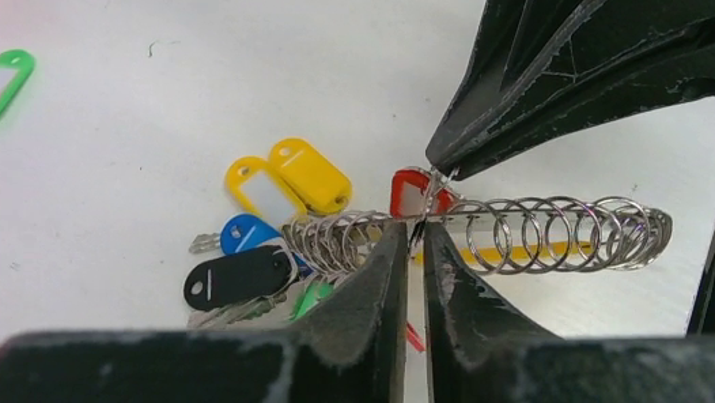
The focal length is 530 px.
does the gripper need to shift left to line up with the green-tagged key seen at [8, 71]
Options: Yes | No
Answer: Yes
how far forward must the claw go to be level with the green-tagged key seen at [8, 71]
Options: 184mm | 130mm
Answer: 130mm
